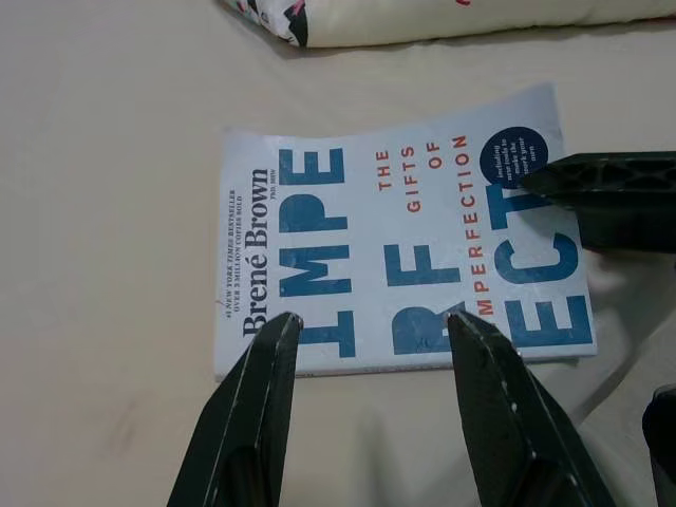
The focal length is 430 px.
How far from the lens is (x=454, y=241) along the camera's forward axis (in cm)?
24.1

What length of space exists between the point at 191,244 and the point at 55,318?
85 mm

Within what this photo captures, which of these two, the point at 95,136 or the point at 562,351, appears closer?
the point at 562,351

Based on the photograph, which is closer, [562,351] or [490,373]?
[490,373]

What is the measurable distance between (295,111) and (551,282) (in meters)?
0.247

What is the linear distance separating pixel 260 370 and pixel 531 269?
0.191 metres

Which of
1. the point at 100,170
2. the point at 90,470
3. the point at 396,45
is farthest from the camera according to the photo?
the point at 396,45

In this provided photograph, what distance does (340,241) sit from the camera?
0.806 ft

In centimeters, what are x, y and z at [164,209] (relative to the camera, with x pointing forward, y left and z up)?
(29.9, 12.1, 3.3)

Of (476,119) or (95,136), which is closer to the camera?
(476,119)

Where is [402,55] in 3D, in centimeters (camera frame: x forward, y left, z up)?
(41.7, -6.2, 19.5)

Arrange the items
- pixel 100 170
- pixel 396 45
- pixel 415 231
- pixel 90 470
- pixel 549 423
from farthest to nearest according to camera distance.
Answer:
pixel 396 45, pixel 100 170, pixel 415 231, pixel 90 470, pixel 549 423

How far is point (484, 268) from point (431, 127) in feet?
0.323

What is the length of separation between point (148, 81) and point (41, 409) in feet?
1.035

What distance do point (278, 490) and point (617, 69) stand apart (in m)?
0.448

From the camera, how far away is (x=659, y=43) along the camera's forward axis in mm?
401

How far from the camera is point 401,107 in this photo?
363 millimetres

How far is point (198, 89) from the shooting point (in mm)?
398

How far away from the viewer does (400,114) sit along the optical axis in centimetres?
35.6

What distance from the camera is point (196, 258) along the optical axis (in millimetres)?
270

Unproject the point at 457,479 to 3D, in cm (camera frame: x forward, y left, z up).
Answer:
(19.4, -5.4, -10.0)

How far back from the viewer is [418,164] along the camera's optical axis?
266 mm

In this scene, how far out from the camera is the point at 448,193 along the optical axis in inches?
10.00
